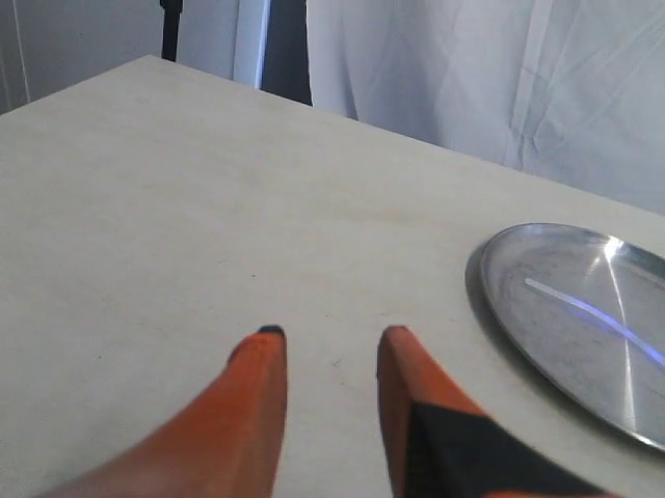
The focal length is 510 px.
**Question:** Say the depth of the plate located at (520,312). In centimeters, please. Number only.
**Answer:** 41.8

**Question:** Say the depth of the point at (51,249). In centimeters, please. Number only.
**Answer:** 37.1

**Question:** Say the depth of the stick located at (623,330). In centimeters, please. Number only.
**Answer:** 42.9

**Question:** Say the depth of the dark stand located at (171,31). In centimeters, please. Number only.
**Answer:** 77.5

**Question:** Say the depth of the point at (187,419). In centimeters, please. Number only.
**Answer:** 7.7

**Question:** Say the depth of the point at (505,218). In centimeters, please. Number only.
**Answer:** 54.3

